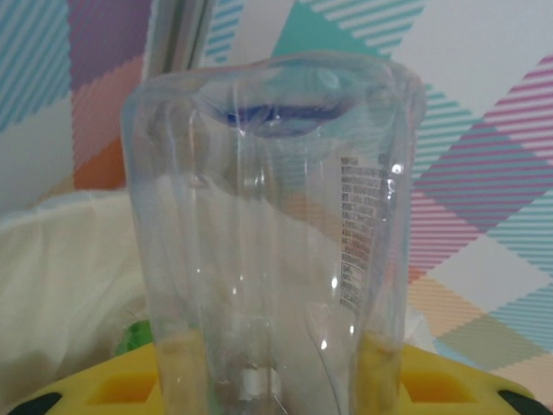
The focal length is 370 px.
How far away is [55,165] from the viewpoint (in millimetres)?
296

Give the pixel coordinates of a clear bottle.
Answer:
(271,251)

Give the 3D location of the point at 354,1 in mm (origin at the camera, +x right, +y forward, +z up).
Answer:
(58, 275, 154)

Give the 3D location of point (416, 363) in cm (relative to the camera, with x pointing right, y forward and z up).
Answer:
(2.8, 7.2, -3.1)

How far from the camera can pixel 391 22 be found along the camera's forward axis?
0.901 feet

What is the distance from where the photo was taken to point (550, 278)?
360 millimetres

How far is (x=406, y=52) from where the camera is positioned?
284mm

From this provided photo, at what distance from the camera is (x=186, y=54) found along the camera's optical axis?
1.109ft

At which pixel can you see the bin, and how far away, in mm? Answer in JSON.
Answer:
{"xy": [45, 288], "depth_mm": 183}

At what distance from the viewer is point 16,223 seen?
5.83 inches

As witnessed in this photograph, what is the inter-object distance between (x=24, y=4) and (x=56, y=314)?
0.167 metres

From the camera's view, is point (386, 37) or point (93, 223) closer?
point (93, 223)

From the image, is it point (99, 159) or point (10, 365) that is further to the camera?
point (99, 159)

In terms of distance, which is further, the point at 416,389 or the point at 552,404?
the point at 552,404

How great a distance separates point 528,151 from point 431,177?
0.077 m

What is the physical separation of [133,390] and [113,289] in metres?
0.167

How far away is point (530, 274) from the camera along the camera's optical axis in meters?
0.367

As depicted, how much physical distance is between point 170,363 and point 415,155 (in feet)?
1.022

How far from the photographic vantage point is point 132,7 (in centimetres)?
27.3
